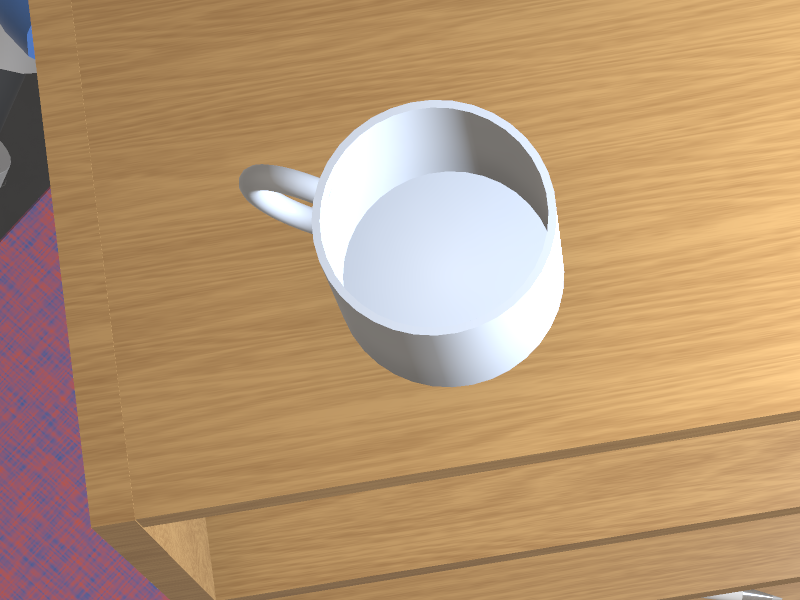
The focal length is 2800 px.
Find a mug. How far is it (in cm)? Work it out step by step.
Pixel: (431, 239)
Edge pixels: (337, 301), (533, 148)
Size in the image = √((533 - 337)² + (301 - 148)²) = 249 px
Actual size ≈ 9.1 cm
Depth = focal length · actual size / size in the image = 2800 · 9.1 / 249 = 102.3 cm
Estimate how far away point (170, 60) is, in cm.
113.8
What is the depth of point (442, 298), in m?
1.097
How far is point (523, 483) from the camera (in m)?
1.289
